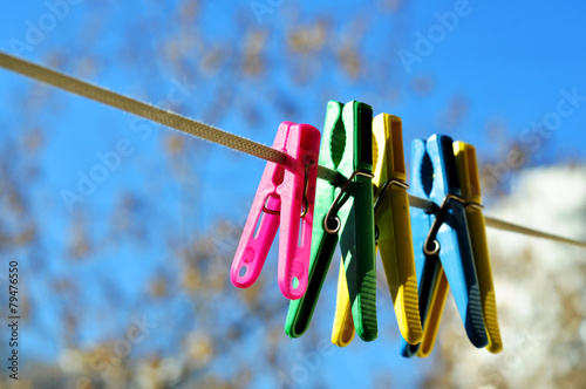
**Question:** How far apart, point to point, are the pink clothespin at [284, 213] and the clothespin spring at [338, 200]? Use centimetres. Answer in a sentence.
**Answer:** Taking depth into account, the pink clothespin at [284, 213] and the clothespin spring at [338, 200] are 1.8 centimeters apart.

**Question:** How far apart, point to point, are the blue clothespin at [443, 245] and the yellow clothespin at [388, 236]? Use centimetres. Answer in a sentence.
**Answer:** Taking depth into account, the blue clothespin at [443, 245] and the yellow clothespin at [388, 236] are 3.4 centimeters apart.

**Question:** Determine the physical width of the yellow clothespin at [388, 236]. Use centimetres. Answer in a sentence.
**Answer:** The yellow clothespin at [388, 236] measures 1.0 centimeters across.

**Question:** What's the range from the camera to the clothespin spring at [338, 200]? Use centimetres. Answer in a sentence.
**Answer:** Along the camera's viewing axis, the clothespin spring at [338, 200] is 31.1 centimeters out.

**Question:** How long is the clothespin at [343, 220] please? Use centimetres. Answer in a sentence.
**Answer:** Taking its longest dimension, the clothespin at [343, 220] measures about 7.1 centimeters.

